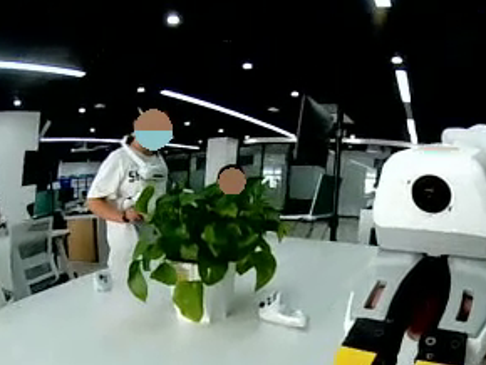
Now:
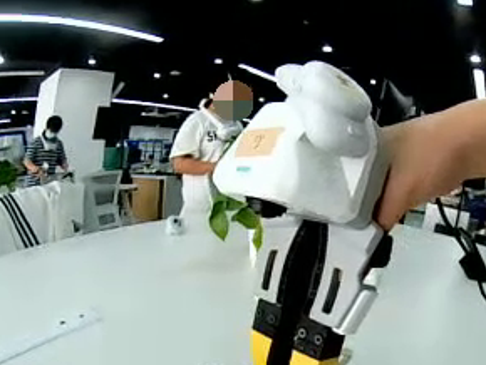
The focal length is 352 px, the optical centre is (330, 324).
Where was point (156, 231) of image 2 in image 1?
[84, 290]
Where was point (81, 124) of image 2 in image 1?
[10, 170]
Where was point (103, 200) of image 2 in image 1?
[36, 249]
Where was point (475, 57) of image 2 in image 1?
[396, 59]
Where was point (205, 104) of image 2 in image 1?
[127, 140]
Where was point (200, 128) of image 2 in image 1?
[120, 167]
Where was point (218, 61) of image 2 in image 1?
[141, 89]
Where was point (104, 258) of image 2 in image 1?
[35, 331]
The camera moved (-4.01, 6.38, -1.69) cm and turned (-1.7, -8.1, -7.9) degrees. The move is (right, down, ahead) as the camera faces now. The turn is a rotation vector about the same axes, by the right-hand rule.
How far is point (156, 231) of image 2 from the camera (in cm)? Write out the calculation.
Same point in image 1: (84, 290)
Lens distortion: too large to triangulate
Depth ≈ 91.5 cm
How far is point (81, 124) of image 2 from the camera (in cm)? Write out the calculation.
Same point in image 1: (10, 170)
Lens distortion: too large to triangulate
Depth ≈ 307.1 cm
